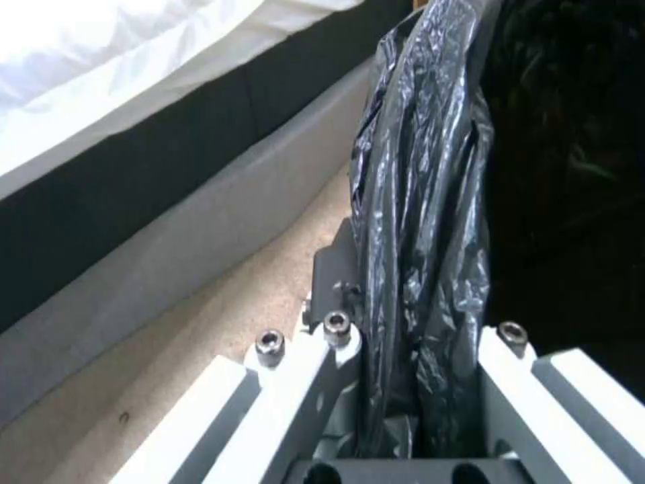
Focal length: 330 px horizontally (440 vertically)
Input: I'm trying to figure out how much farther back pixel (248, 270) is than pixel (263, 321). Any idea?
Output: 3.8 inches.
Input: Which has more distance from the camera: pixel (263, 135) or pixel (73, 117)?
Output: Pixel (263, 135).
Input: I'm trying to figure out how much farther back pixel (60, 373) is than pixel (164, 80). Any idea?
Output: 4.1 inches.
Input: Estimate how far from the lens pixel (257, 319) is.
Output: 23.7 inches.
